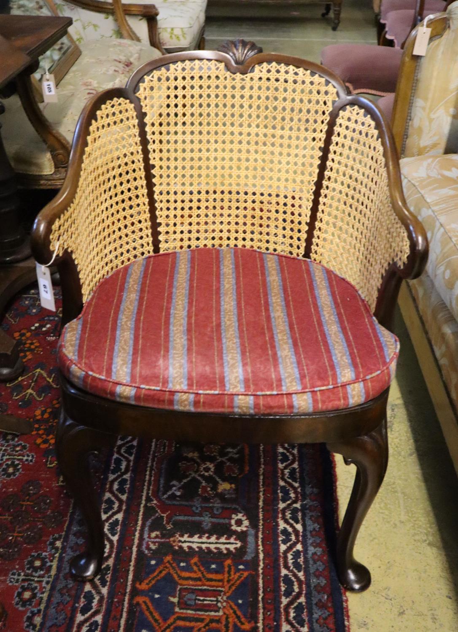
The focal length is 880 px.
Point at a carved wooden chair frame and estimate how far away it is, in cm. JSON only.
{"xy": [207, 427], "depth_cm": 136.3}
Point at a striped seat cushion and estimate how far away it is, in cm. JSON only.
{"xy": [228, 336], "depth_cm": 141.0}
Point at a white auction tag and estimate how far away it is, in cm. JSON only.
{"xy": [45, 287], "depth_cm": 139.5}
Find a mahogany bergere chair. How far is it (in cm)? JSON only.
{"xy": [230, 268], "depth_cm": 157.5}
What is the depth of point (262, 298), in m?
1.499
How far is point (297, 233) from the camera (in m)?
1.650
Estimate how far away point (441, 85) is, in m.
1.948
